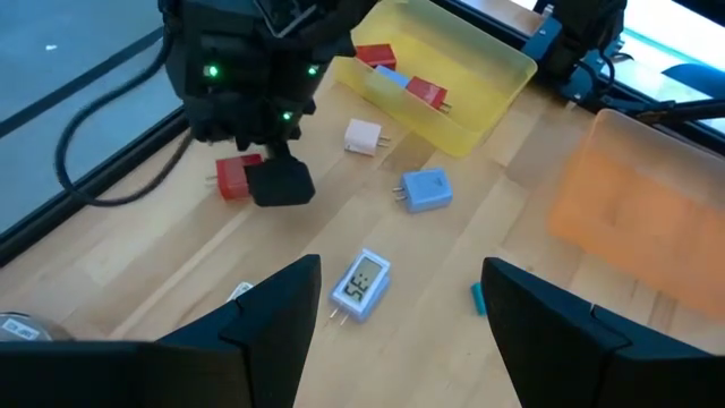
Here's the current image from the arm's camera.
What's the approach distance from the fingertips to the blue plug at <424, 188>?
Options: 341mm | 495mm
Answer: 341mm
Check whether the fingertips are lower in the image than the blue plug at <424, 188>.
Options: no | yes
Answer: yes
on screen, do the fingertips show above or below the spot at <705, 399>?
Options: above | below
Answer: above
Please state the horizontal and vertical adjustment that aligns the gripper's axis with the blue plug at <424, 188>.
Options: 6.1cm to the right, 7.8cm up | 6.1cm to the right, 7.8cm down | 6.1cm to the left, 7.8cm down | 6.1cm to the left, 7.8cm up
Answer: 6.1cm to the right, 7.8cm down
